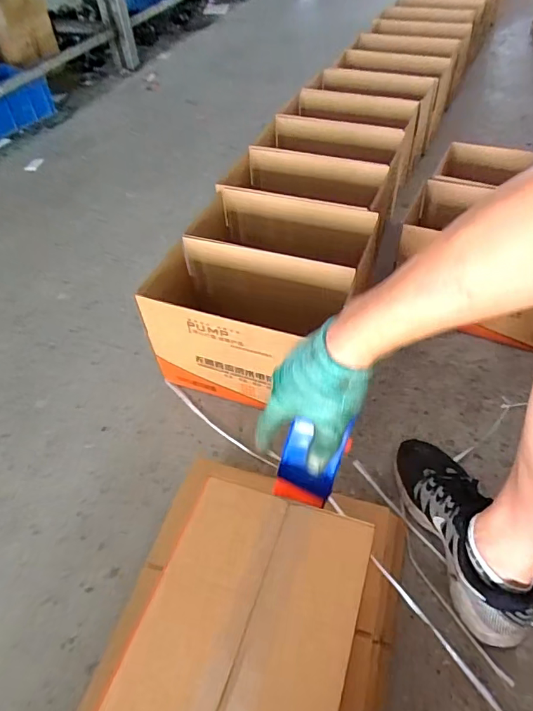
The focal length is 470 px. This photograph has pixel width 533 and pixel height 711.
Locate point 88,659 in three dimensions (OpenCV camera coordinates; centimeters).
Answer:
(-23.8, 40.6, 63.0)

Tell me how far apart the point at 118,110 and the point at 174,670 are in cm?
179.2

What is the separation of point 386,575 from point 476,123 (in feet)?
4.593

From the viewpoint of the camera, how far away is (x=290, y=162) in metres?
1.055

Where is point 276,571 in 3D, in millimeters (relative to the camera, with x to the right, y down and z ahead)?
(9, 190, 416)

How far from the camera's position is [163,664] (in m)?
0.370

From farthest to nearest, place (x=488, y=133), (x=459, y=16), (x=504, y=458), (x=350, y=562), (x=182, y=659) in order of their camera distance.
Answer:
(x=459, y=16) → (x=488, y=133) → (x=504, y=458) → (x=350, y=562) → (x=182, y=659)

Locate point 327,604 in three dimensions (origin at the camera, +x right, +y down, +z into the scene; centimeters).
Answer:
(5.1, 21.1, 40.0)

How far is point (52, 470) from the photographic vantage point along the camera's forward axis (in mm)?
812

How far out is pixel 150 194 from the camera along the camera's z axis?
1.361 metres

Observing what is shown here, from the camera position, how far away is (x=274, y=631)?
1.276ft

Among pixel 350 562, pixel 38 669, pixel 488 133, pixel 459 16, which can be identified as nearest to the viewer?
pixel 350 562

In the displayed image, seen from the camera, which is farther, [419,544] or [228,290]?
[228,290]

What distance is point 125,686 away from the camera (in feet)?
1.182

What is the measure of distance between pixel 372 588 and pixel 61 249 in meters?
1.069

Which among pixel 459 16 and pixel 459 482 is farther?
pixel 459 16

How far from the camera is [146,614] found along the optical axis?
39.3 centimetres

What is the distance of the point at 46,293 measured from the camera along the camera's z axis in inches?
44.34

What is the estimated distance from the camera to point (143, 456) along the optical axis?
824mm

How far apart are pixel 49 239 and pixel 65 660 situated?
975mm

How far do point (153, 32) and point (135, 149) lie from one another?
1069 millimetres

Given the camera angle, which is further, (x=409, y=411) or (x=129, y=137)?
(x=129, y=137)

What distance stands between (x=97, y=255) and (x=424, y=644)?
42.65 inches
